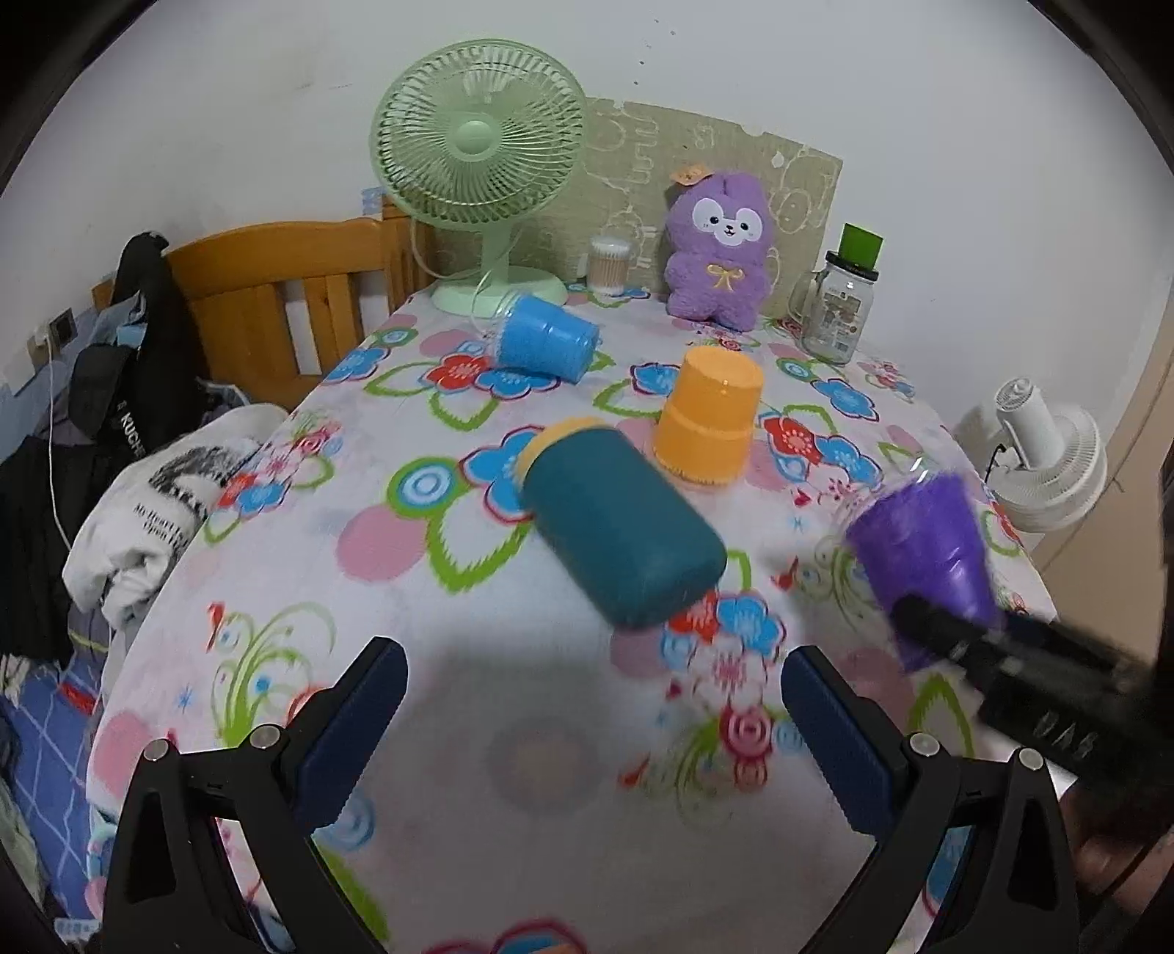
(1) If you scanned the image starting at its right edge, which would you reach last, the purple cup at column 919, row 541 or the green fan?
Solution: the green fan
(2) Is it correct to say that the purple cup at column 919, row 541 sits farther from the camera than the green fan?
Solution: no
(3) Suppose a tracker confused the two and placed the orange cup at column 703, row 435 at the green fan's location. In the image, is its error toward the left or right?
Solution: left
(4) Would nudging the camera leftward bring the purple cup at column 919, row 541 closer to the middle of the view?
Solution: no
